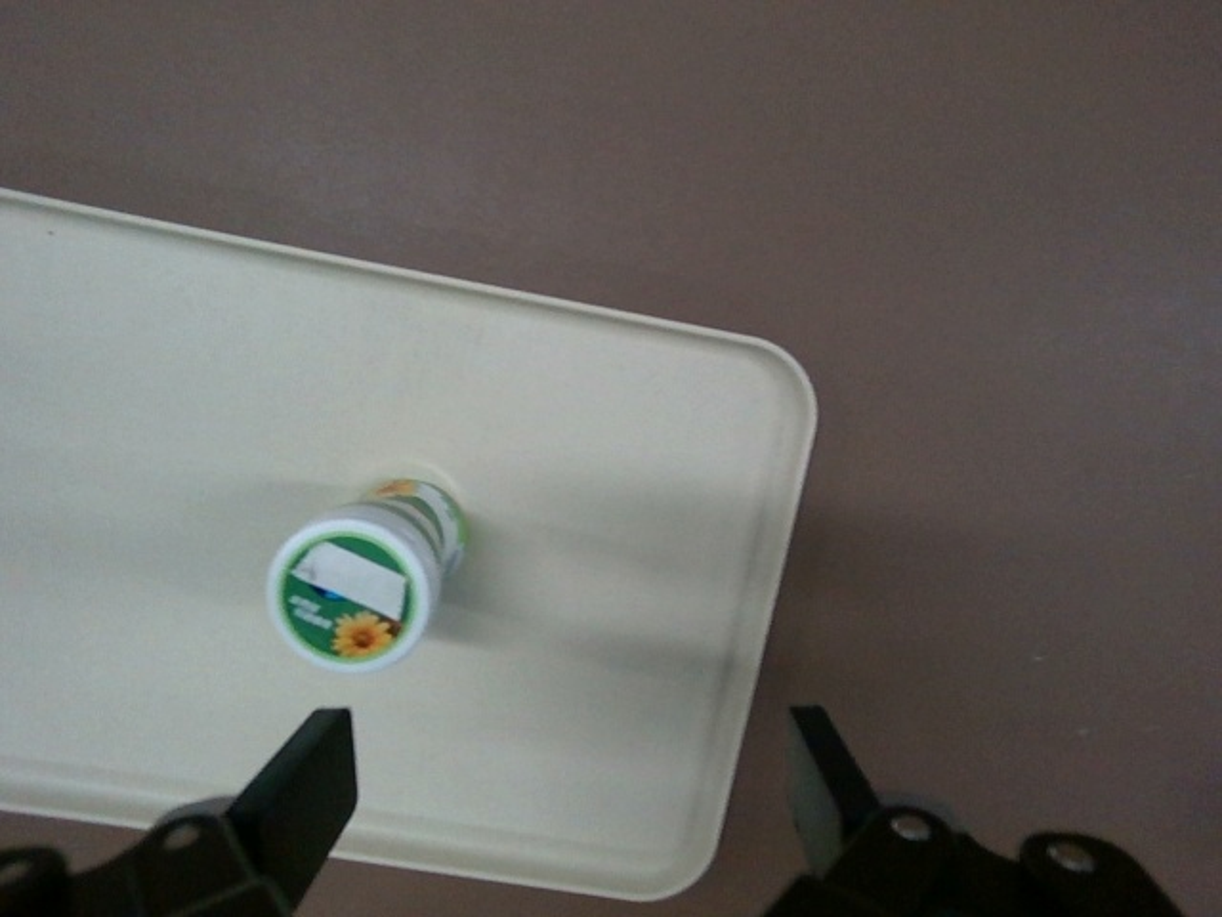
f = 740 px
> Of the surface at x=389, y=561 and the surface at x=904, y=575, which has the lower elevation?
surface at x=904, y=575
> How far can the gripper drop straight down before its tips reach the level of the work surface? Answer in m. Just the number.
0.180
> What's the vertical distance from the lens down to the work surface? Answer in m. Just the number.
0.326
